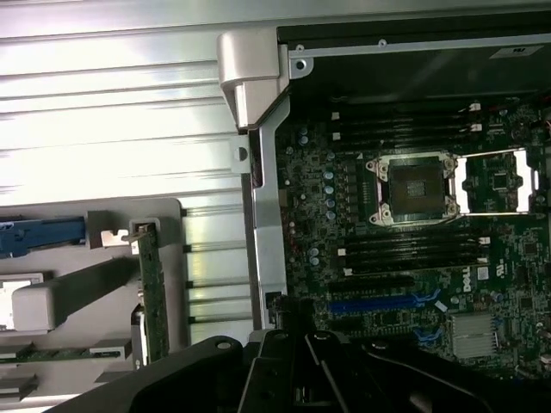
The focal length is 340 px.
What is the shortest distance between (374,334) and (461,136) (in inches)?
8.95

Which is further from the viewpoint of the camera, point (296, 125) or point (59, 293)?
point (296, 125)

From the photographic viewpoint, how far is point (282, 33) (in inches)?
7.85

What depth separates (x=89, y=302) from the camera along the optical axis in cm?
28.4

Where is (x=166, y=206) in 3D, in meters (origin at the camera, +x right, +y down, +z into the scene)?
(-0.116, -0.004, 0.365)

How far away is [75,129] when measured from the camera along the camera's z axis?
36.5 cm

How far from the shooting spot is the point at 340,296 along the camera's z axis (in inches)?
13.97

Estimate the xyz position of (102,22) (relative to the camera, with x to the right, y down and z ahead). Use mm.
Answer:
(-186, -203, 361)

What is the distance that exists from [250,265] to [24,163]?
0.271m

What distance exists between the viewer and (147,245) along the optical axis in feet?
0.993

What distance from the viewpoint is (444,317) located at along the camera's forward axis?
1.178 feet

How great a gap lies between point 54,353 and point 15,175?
0.197 m

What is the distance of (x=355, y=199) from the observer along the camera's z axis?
34.7cm

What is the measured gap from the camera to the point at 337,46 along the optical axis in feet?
0.664

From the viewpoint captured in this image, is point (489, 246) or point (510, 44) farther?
point (489, 246)

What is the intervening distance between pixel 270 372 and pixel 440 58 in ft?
0.782

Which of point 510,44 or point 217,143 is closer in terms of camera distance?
point 510,44
